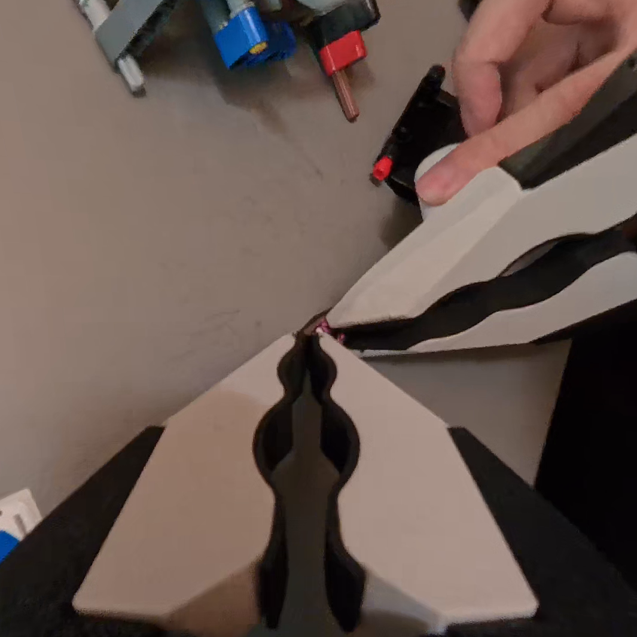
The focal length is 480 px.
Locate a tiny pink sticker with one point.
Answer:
(324, 328)

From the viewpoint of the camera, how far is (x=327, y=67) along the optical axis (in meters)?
0.184

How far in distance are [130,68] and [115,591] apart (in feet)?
0.431

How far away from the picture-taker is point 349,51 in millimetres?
180

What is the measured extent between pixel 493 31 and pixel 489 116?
0.023 meters

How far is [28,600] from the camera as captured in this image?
0.194 feet

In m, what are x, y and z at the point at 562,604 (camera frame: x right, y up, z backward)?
(0.033, -0.039, -0.061)

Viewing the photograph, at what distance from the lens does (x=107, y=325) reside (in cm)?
12.6

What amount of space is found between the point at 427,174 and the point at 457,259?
3.4cm

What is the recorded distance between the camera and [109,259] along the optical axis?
13.1 centimetres

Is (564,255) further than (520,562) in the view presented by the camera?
Yes

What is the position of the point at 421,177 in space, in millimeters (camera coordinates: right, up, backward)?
(32, 42, -161)

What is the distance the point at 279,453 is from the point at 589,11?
0.158 metres

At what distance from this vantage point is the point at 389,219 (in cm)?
19.4

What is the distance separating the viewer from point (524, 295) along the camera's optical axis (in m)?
0.160

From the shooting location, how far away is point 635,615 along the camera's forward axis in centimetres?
5.9
